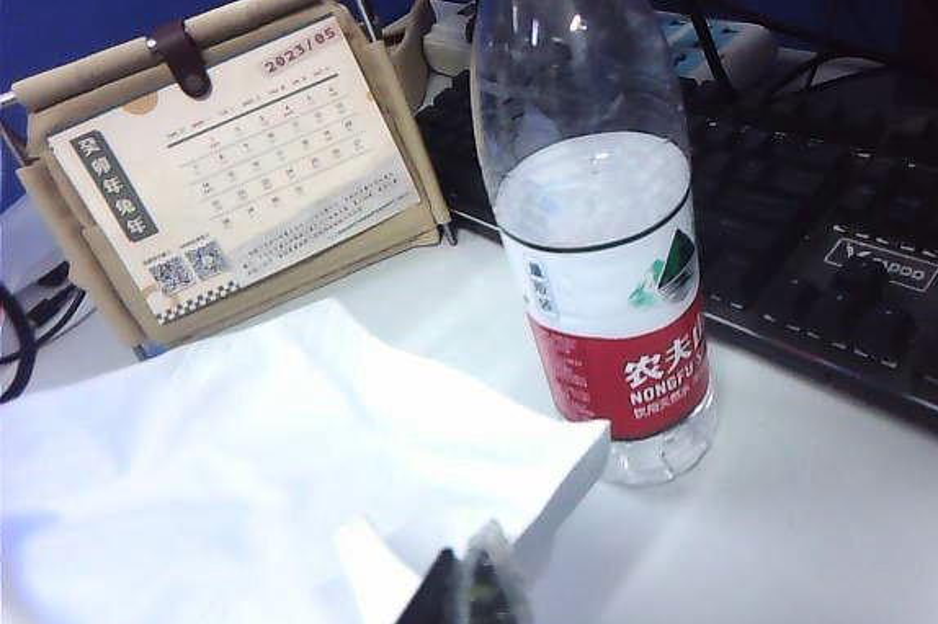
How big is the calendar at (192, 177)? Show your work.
Actual size ≈ 19.7 cm
Opposite edges: (55, 230), (400, 98)
Apparent size = sqrt((400 - 55)^2 + (230 - 98)^2) = 369 px
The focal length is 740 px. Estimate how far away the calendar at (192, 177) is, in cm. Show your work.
Depth = focal length * actual size / apparent size = 740 * 19.7 / 369 = 39.5 cm
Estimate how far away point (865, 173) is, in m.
0.329
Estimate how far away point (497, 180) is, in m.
0.217
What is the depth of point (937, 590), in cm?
24.1
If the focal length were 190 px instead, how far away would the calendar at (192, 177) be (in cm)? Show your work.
Depth = focal length * actual size / apparent size = 190 * 19.7 / 369 = 10.1 cm
